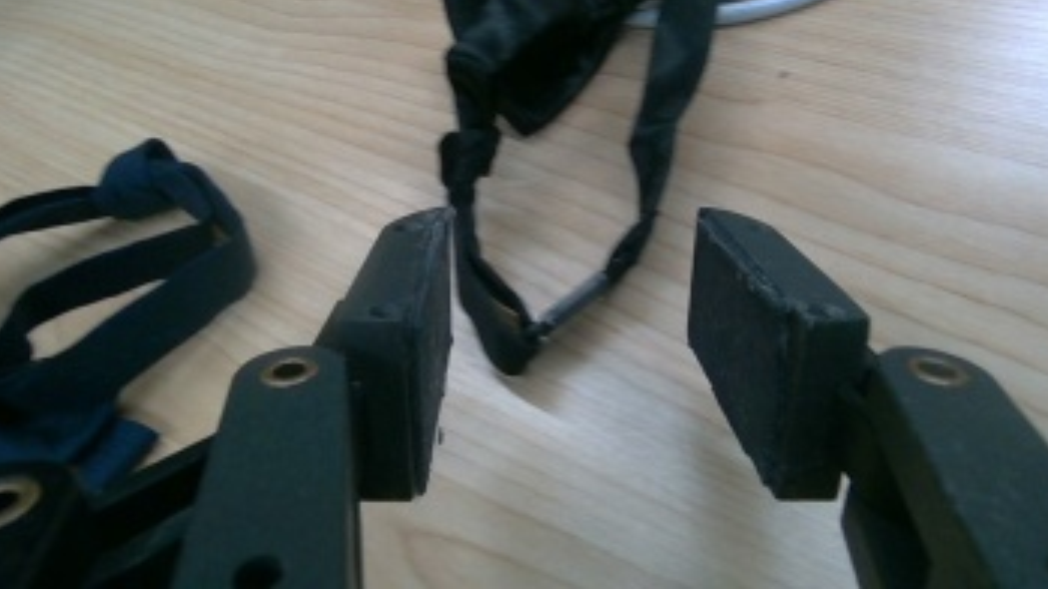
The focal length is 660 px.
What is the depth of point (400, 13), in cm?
22.0
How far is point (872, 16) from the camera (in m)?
0.176
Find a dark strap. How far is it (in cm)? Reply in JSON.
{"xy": [539, 19], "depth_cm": 15.7}
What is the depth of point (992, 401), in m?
0.062
